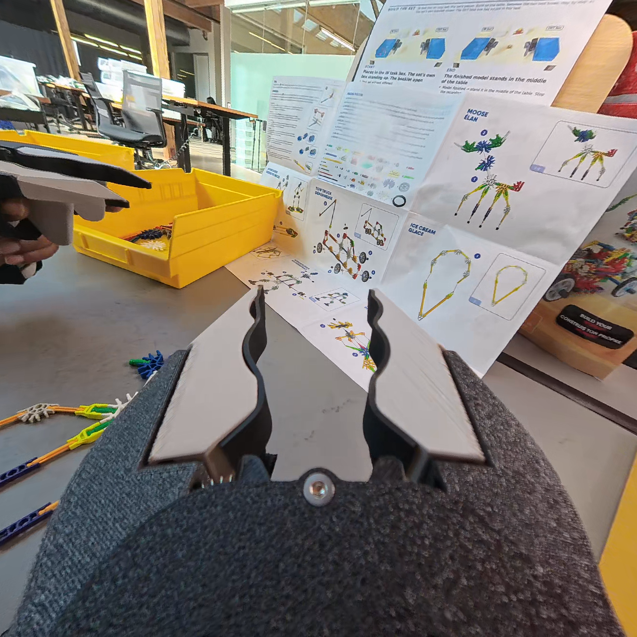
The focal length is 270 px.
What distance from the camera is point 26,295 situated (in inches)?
11.98

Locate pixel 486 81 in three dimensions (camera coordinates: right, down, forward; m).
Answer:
(0.209, -0.296, 0.334)

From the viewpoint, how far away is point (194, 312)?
1.090ft

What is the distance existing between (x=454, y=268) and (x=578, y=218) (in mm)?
123

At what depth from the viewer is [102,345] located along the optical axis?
264 millimetres

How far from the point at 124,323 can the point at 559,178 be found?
495mm

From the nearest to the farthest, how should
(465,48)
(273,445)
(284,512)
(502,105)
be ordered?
1. (284,512)
2. (273,445)
3. (502,105)
4. (465,48)

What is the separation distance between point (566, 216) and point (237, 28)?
22.796 ft

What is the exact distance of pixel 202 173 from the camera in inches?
22.09

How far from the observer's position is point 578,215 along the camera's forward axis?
28.0cm

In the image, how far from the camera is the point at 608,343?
336mm

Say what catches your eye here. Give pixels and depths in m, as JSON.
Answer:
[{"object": "toy box", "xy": [586, 300], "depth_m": 0.343}, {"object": "instruction sheet", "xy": [431, 206], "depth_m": 0.354}]

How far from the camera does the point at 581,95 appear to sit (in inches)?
11.53

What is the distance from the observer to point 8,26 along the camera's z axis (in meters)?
4.489

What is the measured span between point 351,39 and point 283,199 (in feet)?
18.707

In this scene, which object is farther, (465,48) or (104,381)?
(465,48)

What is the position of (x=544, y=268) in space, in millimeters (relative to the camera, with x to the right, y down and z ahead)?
(253, -56, 299)

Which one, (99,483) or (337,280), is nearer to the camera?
(99,483)
